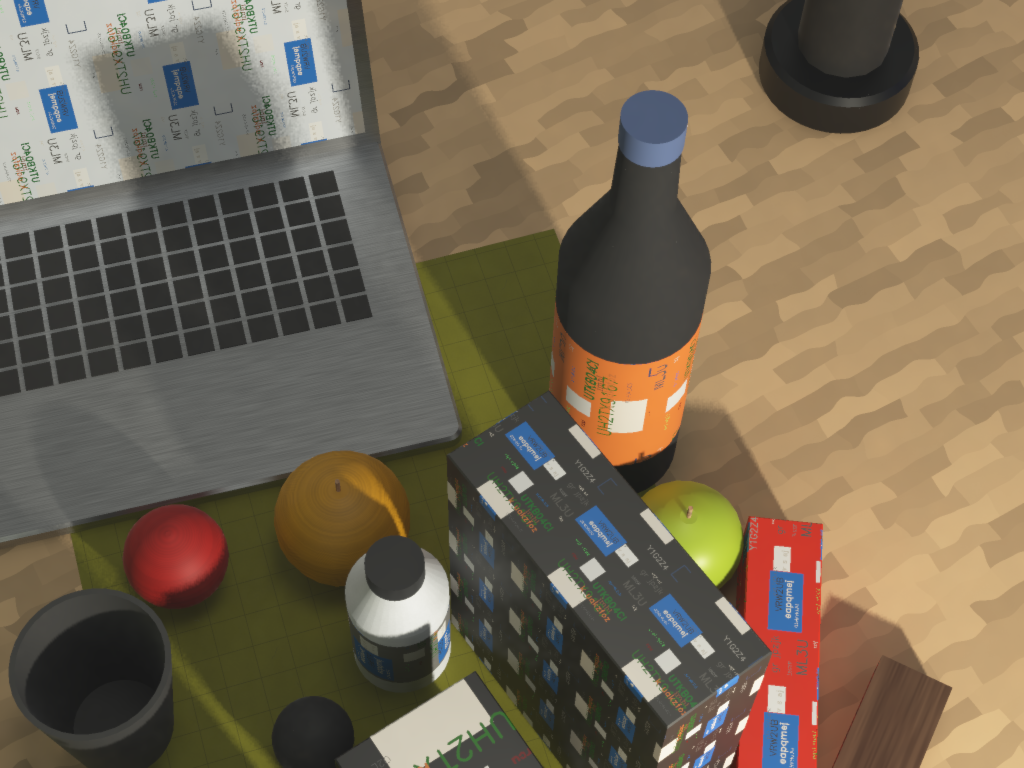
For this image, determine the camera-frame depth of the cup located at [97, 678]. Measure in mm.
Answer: 977 mm.
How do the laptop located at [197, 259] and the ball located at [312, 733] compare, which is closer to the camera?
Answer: The ball.
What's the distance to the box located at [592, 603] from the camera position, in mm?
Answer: 802 mm.
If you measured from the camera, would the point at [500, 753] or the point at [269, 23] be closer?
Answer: The point at [500, 753].
